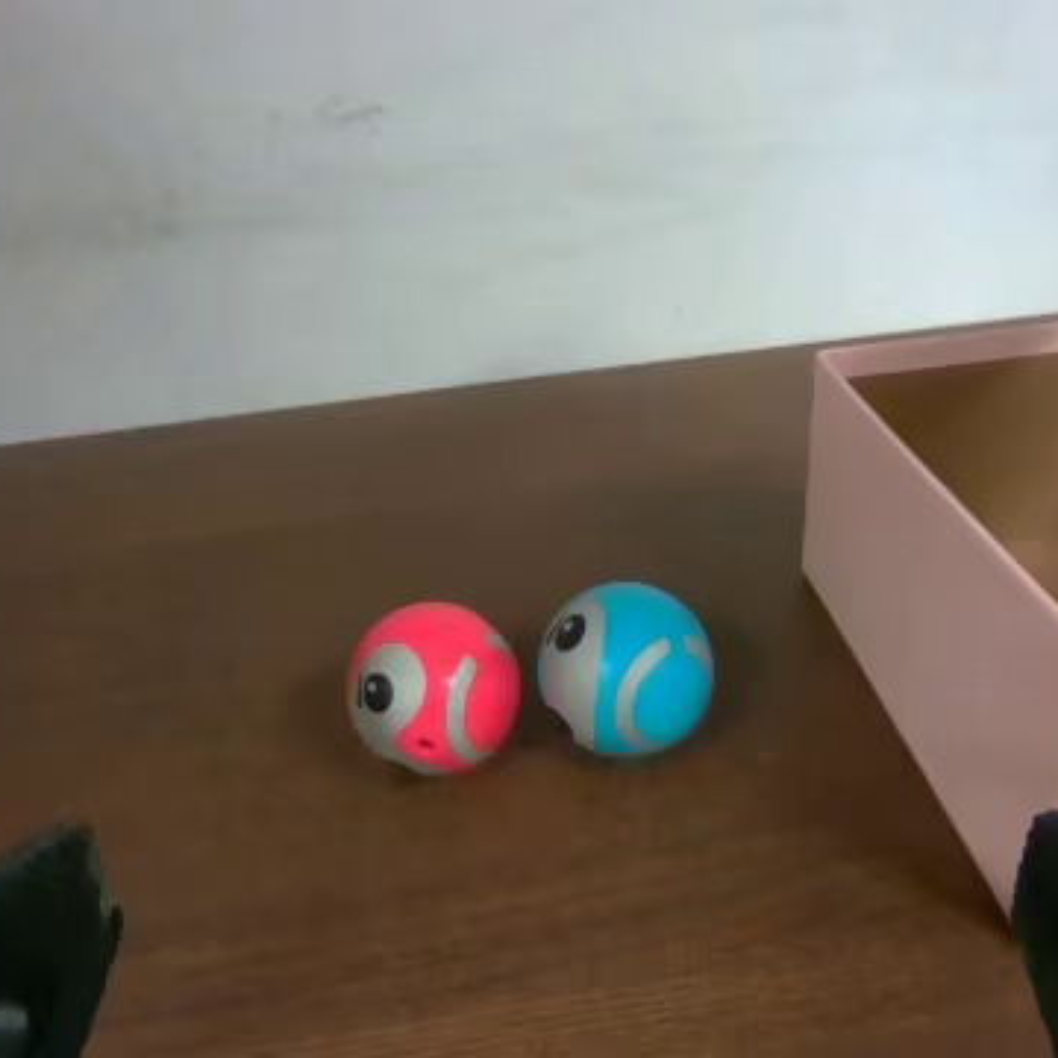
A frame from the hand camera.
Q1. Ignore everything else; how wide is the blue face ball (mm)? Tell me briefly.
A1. From the image, the width of the blue face ball is estimated at 57 millimetres.

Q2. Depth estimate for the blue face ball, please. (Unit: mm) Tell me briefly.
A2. Looking through the camera, the blue face ball is about 302 millimetres away.

